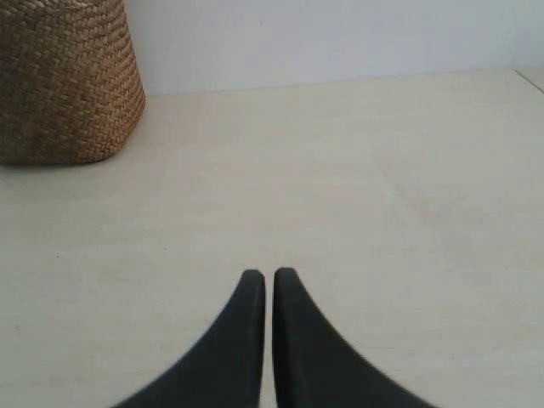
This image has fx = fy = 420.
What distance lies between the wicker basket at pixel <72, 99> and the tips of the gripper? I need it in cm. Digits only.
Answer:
43.4
